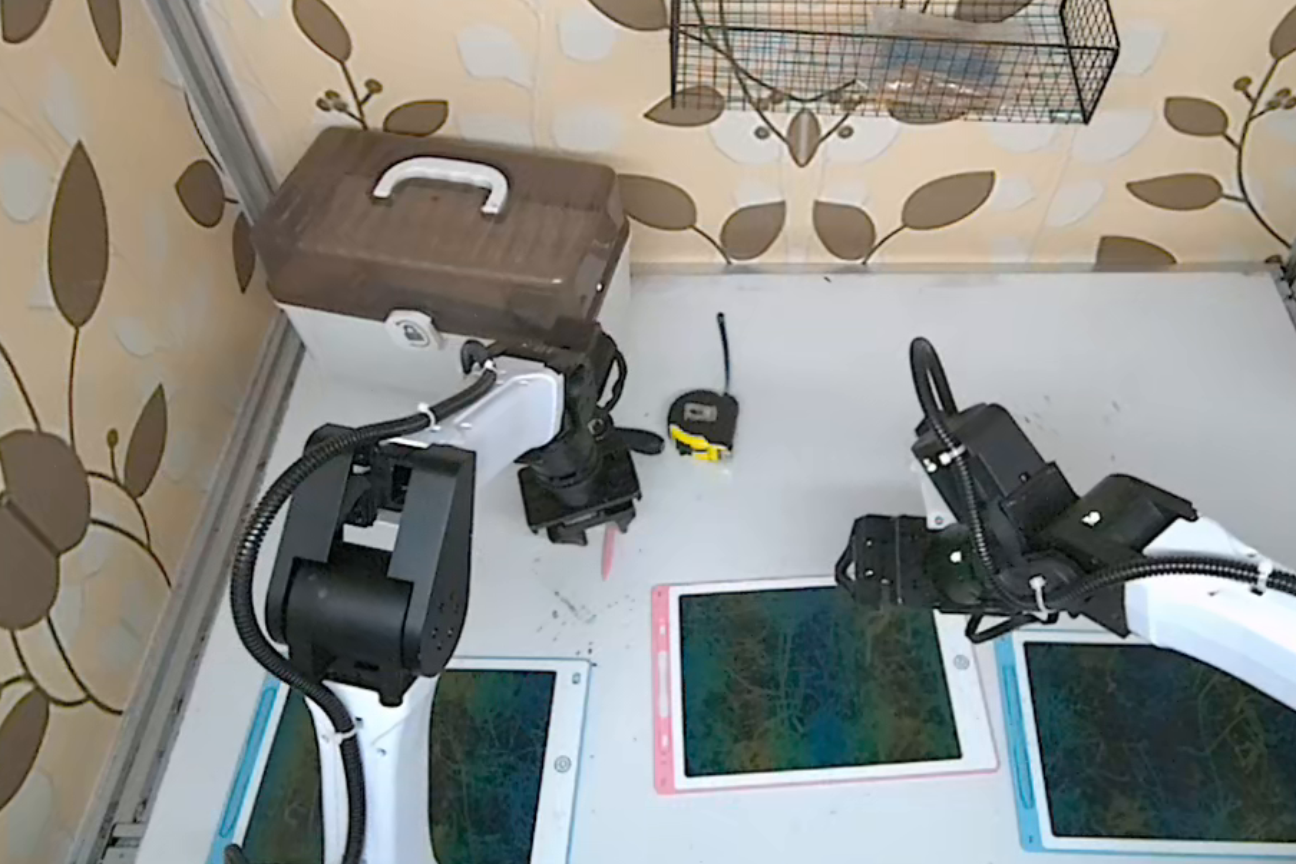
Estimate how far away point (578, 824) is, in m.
0.850
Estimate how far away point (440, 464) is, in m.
0.572
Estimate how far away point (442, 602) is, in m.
0.576
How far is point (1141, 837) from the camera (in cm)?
84.3
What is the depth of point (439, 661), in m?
0.585
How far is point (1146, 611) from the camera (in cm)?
56.4
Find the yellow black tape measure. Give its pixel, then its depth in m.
(703, 426), 1.071 m
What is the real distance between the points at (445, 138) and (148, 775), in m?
0.663
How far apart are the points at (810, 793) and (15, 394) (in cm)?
69.5
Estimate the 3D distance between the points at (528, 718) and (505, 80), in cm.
61.6
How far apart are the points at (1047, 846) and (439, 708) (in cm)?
51.2
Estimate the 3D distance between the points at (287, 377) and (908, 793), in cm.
77.8
